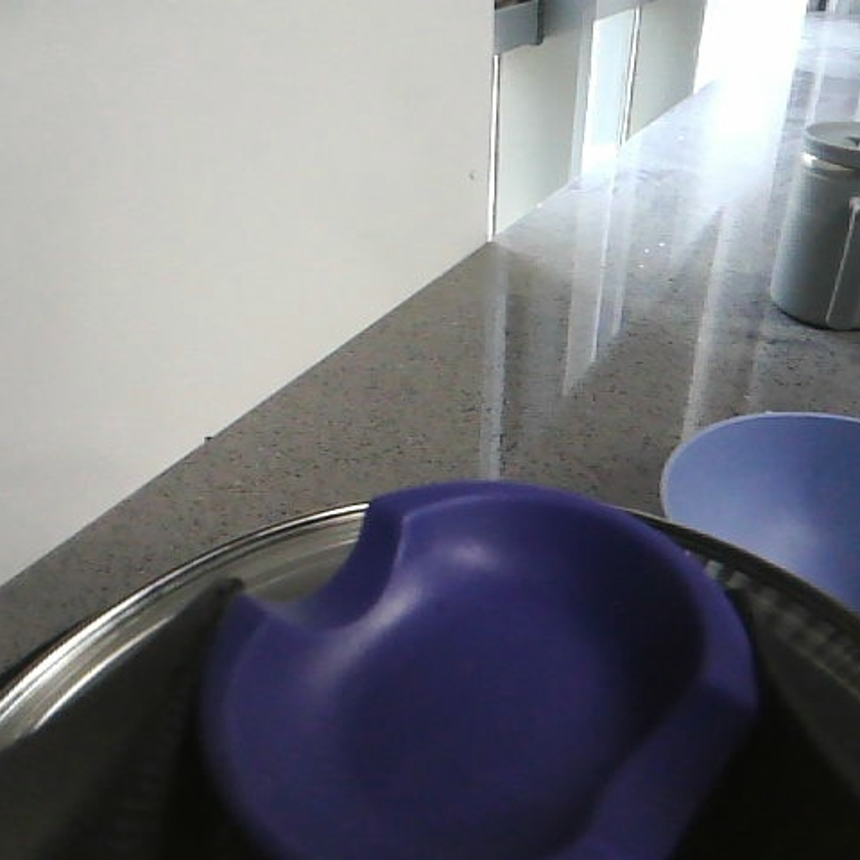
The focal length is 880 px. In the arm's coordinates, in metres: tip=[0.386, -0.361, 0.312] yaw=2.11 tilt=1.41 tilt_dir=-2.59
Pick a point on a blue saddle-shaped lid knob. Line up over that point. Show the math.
Blue saddle-shaped lid knob: at (516, 679)
Where the gripper would land: (469, 645)
Gap right in the image ≈ 0.006 m
Gap up in the image ≈ -0.015 m
Image right, in the arm's axes = (cos(yaw), sin(yaw)) = (cos(2.11), sin(2.11)) = (-0.513, 0.858)
Image up, in the arm's axes = (-sin(yaw), cos(yaw)) = (-0.858, -0.513)
Move = gap right × image right + gap up × image up = 0.006 × (-0.513, 0.858) + (-0.015) × (-0.858, -0.513) = (0.010, 0.013) m
New position = tip + move = (0.386, -0.361) + (0.010, 0.013) = (0.396, -0.348) m
Distance to move = √(0.010² + 0.013²) = 0.016 m
Lined up before moving (within 0.02 m)? 0.016 < 0.02, so yes
